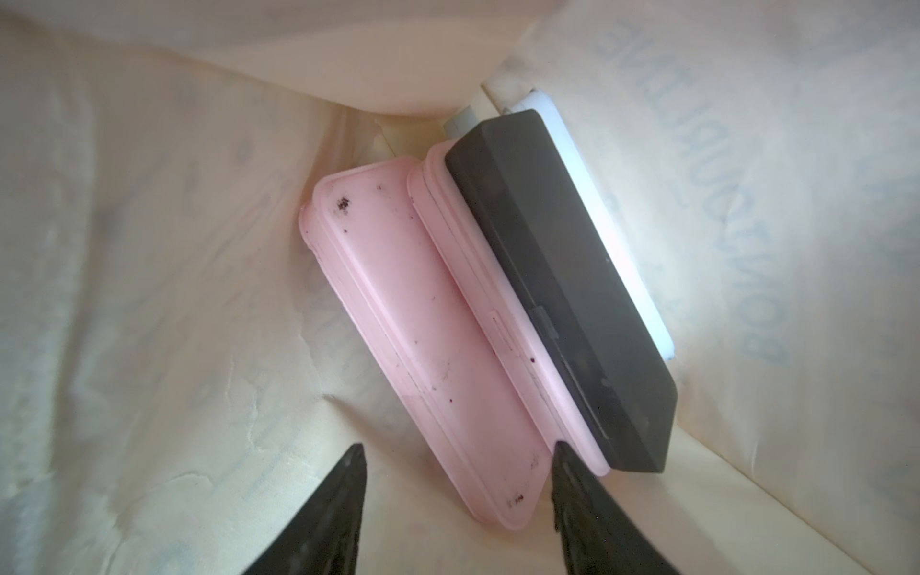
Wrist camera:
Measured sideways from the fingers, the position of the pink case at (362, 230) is 0.047 m to the left.
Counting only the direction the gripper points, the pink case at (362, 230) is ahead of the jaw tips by 0.091 m.
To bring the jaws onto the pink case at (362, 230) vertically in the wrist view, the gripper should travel 0.038 m up.
